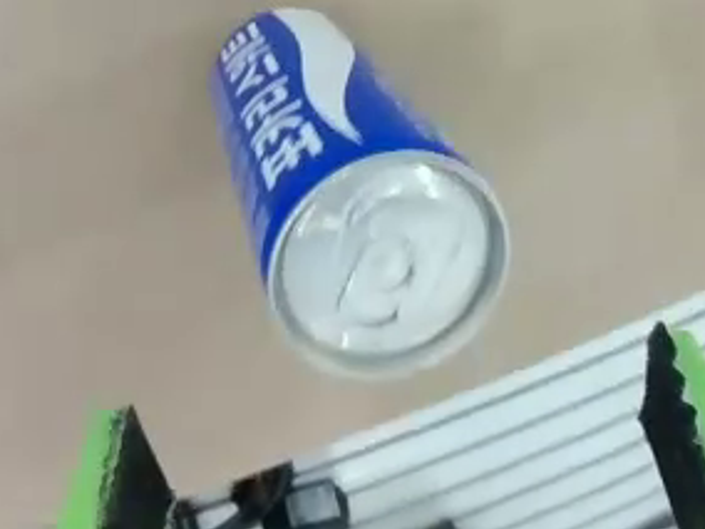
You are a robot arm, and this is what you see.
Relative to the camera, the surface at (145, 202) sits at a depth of 0.305 meters.
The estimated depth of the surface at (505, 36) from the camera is 0.307 meters.
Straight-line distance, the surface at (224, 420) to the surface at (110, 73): 0.148 meters.
